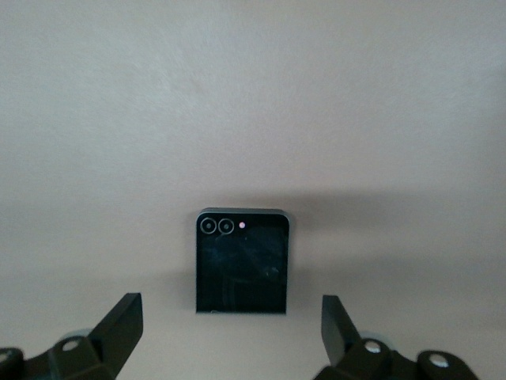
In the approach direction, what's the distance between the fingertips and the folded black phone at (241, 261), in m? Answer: 0.079
